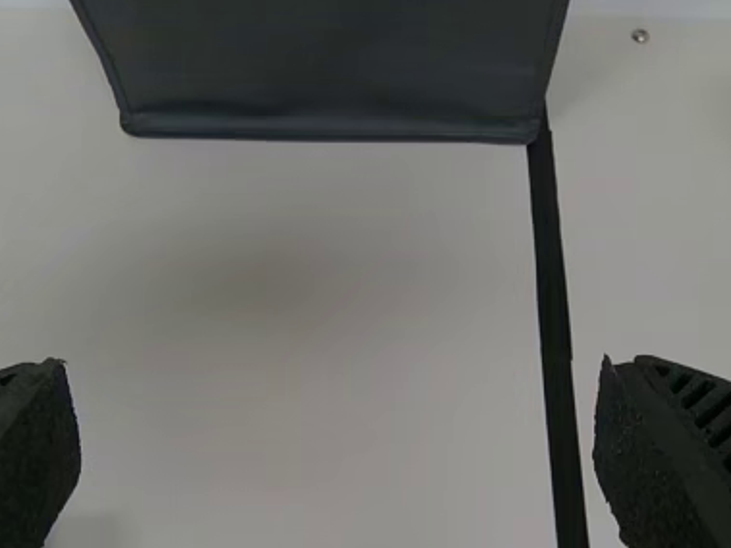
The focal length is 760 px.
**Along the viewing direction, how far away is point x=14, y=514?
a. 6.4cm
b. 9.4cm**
b

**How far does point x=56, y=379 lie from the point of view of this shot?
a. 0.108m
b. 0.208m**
a

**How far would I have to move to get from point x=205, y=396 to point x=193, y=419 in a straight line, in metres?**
0.016m

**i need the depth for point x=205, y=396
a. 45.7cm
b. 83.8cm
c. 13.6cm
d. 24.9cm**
a

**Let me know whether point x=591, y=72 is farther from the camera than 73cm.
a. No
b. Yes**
a

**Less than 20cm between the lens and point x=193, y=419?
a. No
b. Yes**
a

